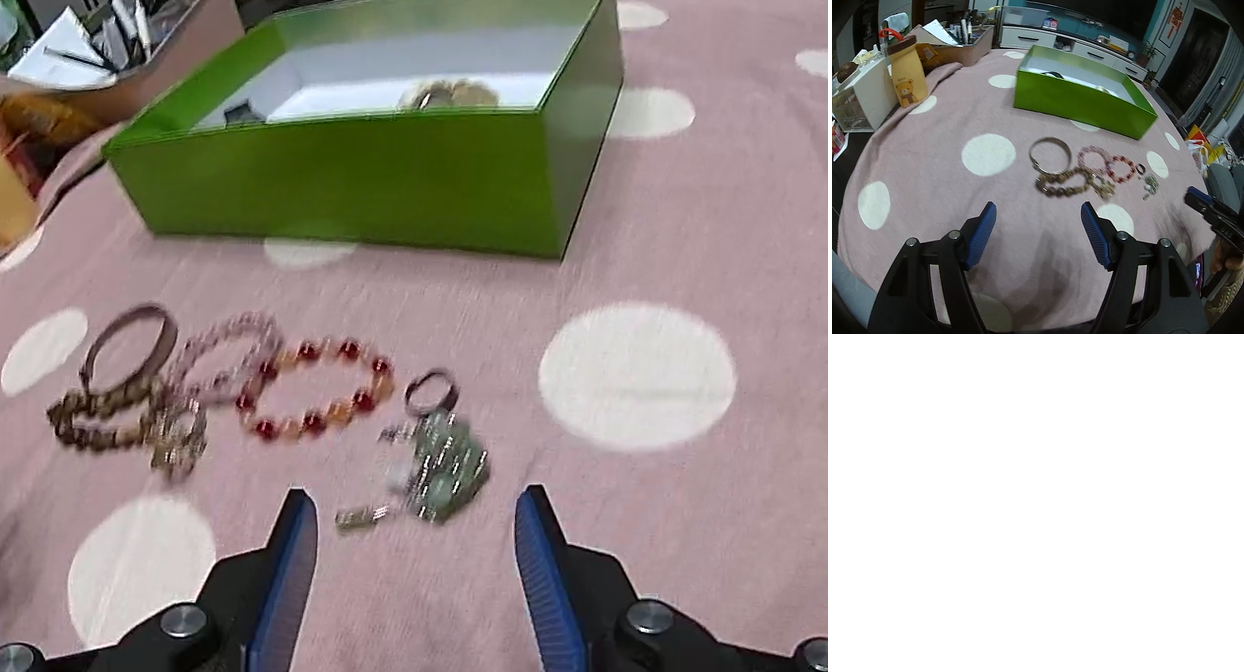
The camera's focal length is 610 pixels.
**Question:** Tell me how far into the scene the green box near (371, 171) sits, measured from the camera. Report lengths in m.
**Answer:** Approximately 0.261 m

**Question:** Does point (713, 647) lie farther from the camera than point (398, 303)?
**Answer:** No

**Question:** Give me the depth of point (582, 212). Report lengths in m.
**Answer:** Approximately 0.279 m

